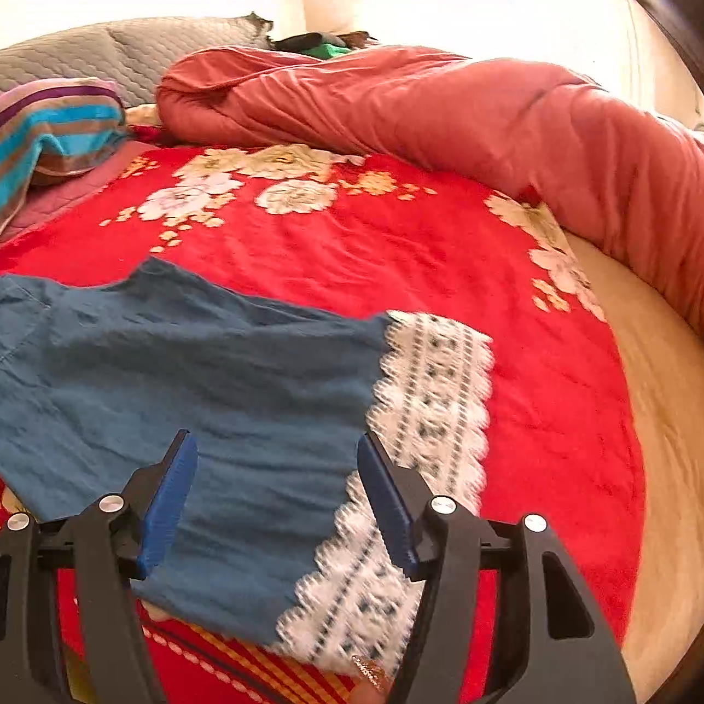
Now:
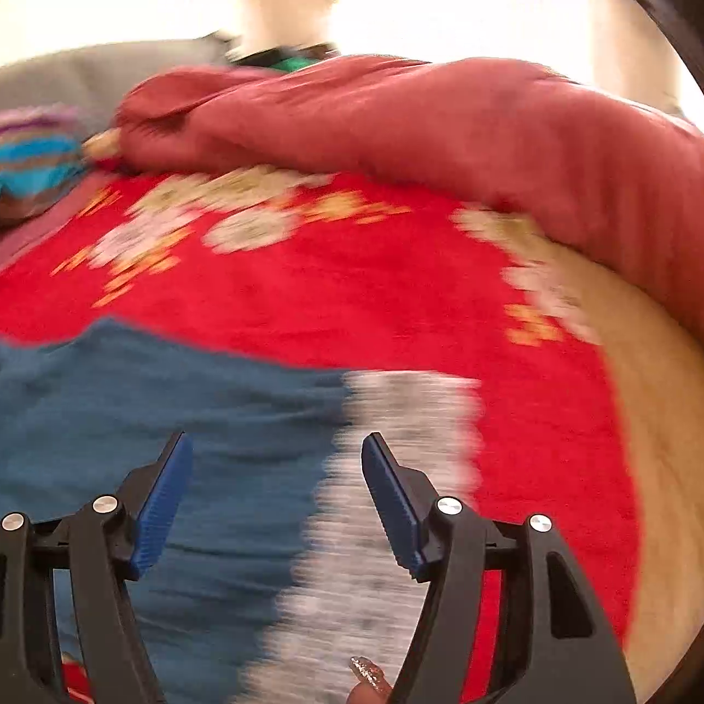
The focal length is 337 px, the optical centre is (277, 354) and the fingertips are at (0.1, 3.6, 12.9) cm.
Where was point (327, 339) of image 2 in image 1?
[369, 291]
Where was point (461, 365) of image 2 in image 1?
[487, 323]
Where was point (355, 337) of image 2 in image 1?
[394, 291]
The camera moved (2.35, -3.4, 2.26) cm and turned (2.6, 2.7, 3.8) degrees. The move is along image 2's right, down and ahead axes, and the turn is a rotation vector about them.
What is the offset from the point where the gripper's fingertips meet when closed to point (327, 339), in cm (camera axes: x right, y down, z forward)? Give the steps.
Match in image 1: (369, 291)
Lens distortion: too large to triangulate
Depth: about 25.5 cm
Right of the camera = (x - centre x) * depth / focal length = (327 - 277) * 25.5 / 337 = 3.8 cm
Down from the camera = (y - centre y) * depth / focal length = (339 - 354) * 25.5 / 337 = -1.1 cm
From the fingertips = (right, down, depth) - fingertips = (3.8, -1.1, 25.5) - (0.1, 3.6, 12.9) = (3.7, -4.7, 12.6) cm
Would the fingertips close on that exact spot? no
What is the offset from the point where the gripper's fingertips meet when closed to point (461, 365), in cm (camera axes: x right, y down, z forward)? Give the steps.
Match in image 1: (487, 323)
Lens distortion: too large to triangulate
Depth: about 21.0 cm
Right of the camera: about 12.9 cm
Down from the camera: about 0.7 cm
From the fingertips = (right, down, depth) - fingertips = (12.9, 0.7, 21.0) - (0.1, 3.6, 12.9) = (12.8, -2.9, 8.1) cm
Would the fingertips close on that exact spot? no
